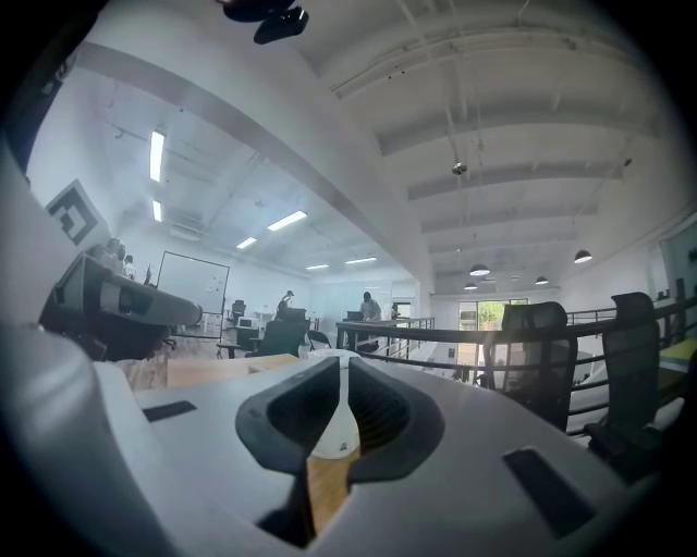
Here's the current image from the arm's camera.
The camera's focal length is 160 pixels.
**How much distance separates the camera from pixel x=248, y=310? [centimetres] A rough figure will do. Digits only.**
541

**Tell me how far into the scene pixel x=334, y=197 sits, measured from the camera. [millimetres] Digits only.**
1517

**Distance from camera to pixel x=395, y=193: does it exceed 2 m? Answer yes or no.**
yes

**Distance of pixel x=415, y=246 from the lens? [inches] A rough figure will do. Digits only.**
157

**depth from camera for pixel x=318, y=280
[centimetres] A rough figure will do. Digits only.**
685

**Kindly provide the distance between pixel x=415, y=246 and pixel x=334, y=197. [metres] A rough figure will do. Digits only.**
3.07

